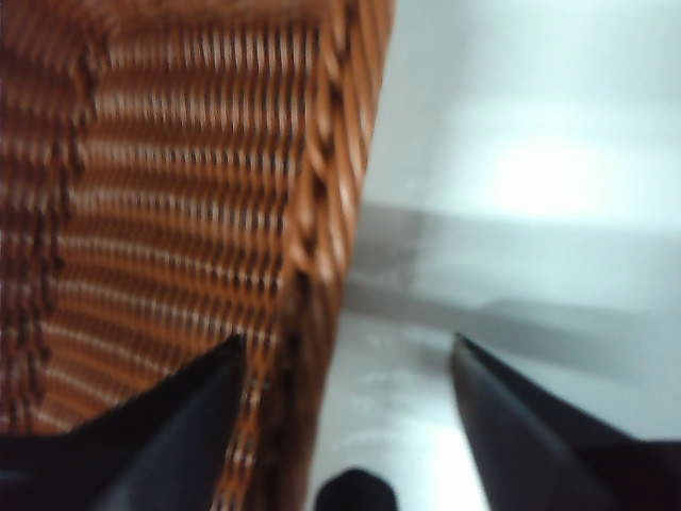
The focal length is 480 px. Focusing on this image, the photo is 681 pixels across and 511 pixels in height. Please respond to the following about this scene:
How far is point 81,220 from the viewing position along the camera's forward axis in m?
0.218

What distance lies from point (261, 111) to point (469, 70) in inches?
3.03

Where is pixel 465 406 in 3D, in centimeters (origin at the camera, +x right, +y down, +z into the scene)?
(2.7, 3.5, 11.2)

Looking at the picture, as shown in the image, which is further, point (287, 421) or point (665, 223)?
point (665, 223)

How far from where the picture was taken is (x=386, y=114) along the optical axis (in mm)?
179

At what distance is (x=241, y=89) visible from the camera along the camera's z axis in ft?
0.607

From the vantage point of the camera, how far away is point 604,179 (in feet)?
0.481

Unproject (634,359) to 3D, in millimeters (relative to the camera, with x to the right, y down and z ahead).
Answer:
(83, 31, 141)

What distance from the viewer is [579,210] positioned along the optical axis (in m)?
0.149

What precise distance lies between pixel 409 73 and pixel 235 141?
0.070 metres

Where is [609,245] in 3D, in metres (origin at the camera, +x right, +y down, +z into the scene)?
(0.078, -0.003, 0.145)

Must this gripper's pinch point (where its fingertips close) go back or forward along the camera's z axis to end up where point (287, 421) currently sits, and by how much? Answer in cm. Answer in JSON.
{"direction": "back", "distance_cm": 3.8}

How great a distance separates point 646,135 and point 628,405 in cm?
7.9

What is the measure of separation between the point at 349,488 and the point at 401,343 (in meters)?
0.055

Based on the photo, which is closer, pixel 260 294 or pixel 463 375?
pixel 463 375

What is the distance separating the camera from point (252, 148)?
0.599 feet

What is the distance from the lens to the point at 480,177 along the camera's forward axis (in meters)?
0.163

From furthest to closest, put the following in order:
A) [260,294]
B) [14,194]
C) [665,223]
[14,194] → [260,294] → [665,223]

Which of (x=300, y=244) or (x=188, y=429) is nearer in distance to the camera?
(x=188, y=429)

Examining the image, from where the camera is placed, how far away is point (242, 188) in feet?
0.602

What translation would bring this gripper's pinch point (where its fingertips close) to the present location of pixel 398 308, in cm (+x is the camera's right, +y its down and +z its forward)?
(1.7, -1.0, 5.0)

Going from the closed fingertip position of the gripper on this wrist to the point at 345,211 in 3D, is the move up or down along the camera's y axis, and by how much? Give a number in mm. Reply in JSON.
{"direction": "up", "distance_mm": 41}

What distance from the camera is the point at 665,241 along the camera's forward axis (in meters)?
0.139

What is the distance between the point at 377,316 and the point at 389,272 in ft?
0.056

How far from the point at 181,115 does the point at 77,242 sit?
0.078 metres

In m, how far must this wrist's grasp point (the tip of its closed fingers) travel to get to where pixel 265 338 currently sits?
0.063

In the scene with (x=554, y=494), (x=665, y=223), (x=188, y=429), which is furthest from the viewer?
(x=665, y=223)
